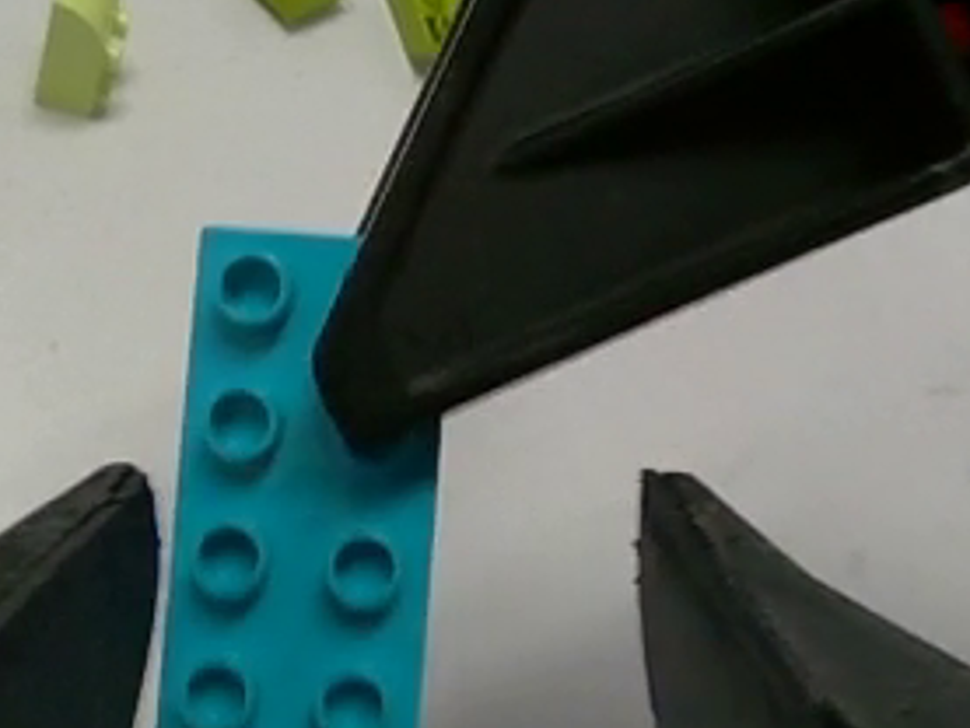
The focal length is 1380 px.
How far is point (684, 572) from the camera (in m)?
0.119
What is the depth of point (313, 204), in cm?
48.2
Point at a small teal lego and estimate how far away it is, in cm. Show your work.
Pixel: (302, 533)
Opposite edges: (179, 485), (430, 506)
Apparent span = sqrt((430 - 179)^2 + (506 - 485)^2) = 252 px
Actual span ≈ 3.0 cm
Distance from the camera = focal length * actual span / apparent span = 1380 * 3.0 / 252 = 16.4 cm
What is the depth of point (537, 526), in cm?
44.3
